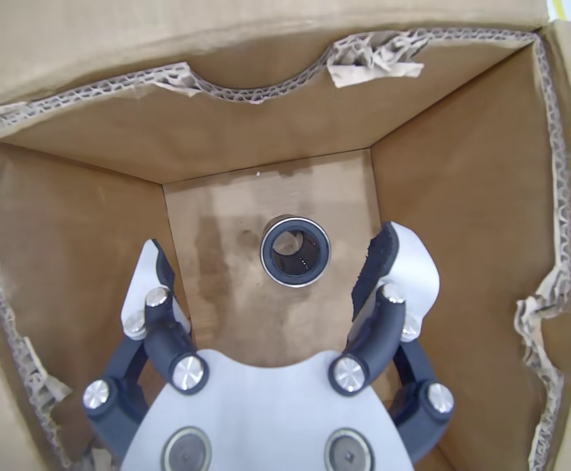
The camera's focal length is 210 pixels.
- Please tell me whether the spot at pixel (407, 39) or the spot at pixel (184, 268) is farther from the camera.
= spot at pixel (184, 268)
- At which pixel can you see the box, and how far away, in metres? If something is missing from the image, reply unknown.
= (285, 133), 0.134 m
